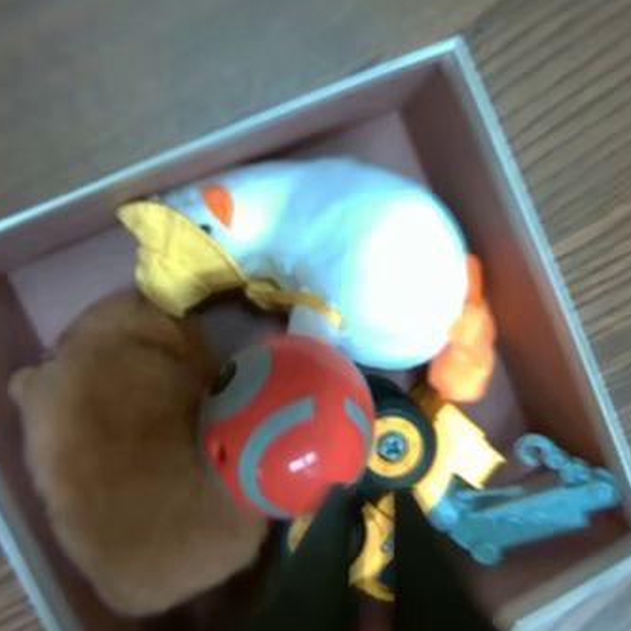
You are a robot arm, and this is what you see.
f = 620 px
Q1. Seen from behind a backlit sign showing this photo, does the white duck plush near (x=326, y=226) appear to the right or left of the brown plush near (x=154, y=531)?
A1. Left.

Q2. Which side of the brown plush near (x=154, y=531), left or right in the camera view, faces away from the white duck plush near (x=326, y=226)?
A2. Left.

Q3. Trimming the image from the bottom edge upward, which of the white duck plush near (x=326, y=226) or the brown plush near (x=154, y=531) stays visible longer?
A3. The white duck plush.

